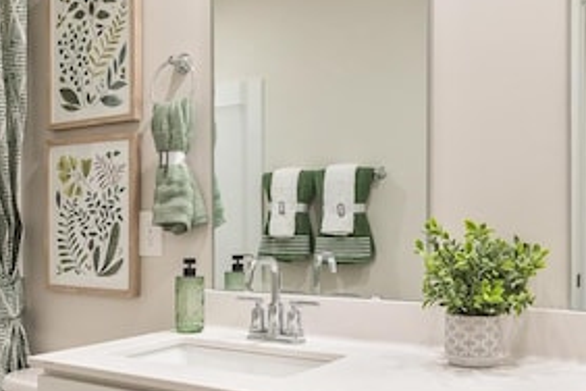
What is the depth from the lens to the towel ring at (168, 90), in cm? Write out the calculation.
Edge pixels: (191, 54), (141, 121)
Physical size parallel to the image plane ~ 24.3 cm
Apparent size = sqrt((191 - 141)**2 + (121 - 54)**2) = 84 px
Focal length ~ 650 px
Depth = focal length * physical size / apparent size = 650 * 24.3 / 84 = 188.0 cm
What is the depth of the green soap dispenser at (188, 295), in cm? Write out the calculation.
Edge pixels: (190, 257), (189, 334)
Physical size parallel to the image plane ~ 20.5 cm
Apparent size = sqrt((190 - 189)**2 + (334 - 257)**2) = 77 px
Depth = focal length * physical size / apparent size = 650 * 20.5 / 77 = 173.1 cm
